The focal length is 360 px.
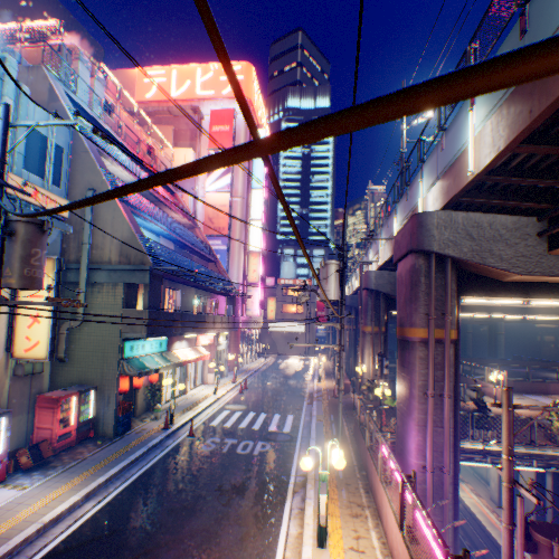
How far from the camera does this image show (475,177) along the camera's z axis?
10.2 metres

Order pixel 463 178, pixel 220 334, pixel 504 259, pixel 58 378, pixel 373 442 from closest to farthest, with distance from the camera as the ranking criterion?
pixel 463 178
pixel 373 442
pixel 504 259
pixel 58 378
pixel 220 334

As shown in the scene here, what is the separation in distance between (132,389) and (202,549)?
1368 centimetres

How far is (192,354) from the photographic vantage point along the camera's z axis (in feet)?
73.1

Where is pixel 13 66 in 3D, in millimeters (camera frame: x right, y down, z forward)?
(-8364, -6663, 11378)

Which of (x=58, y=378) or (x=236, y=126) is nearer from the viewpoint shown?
(x=58, y=378)

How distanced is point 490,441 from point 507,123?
12.8 meters

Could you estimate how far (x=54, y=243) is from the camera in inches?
534

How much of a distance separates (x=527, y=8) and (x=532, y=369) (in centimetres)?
5377

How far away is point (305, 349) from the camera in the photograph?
196 feet

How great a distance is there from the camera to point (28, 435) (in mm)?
12254

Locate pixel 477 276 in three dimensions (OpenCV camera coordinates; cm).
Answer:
(754, -6, 1387)

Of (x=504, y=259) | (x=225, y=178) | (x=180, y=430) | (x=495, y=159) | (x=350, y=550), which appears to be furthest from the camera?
(x=225, y=178)

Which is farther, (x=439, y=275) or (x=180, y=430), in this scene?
(x=180, y=430)

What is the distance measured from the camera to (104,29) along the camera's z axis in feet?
24.6

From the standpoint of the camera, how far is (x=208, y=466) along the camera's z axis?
12519 mm

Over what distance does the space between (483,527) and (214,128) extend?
39691 mm

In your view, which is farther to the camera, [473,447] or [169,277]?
[169,277]

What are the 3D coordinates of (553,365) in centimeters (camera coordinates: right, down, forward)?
(3904, 1234, 5155)

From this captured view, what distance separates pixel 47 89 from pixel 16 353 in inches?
505

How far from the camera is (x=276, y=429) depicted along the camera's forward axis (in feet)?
56.9

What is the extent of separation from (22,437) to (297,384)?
2209 centimetres

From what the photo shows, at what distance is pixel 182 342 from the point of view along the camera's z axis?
2186 centimetres
